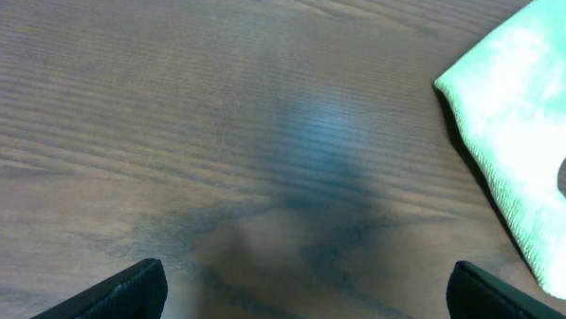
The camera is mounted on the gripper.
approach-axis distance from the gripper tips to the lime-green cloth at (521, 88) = 0.196 m.
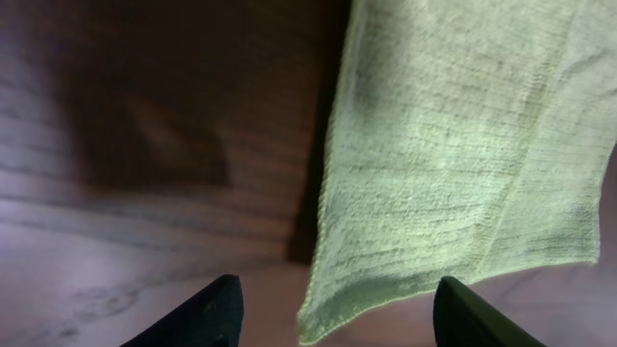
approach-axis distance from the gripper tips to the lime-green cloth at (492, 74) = 0.106 m.
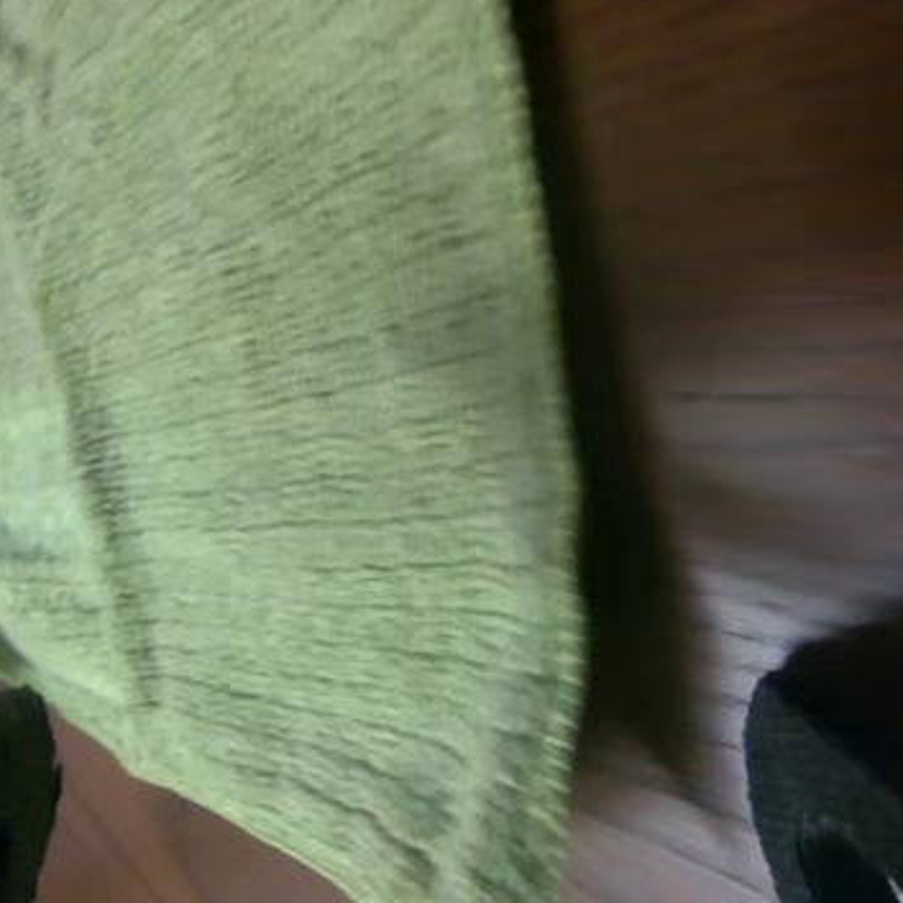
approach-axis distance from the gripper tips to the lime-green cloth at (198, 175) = 0.084 m.
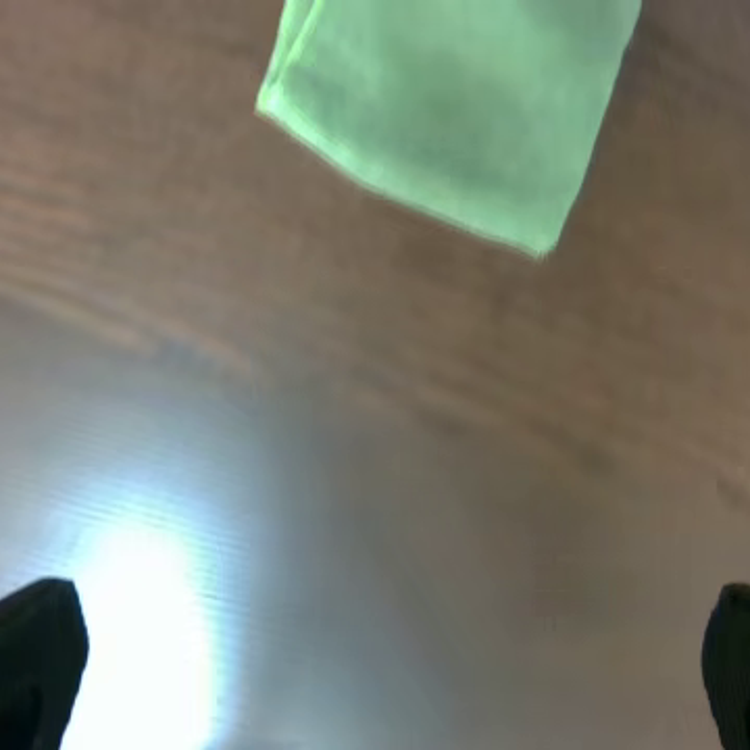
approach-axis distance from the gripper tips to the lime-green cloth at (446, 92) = 0.247 m.
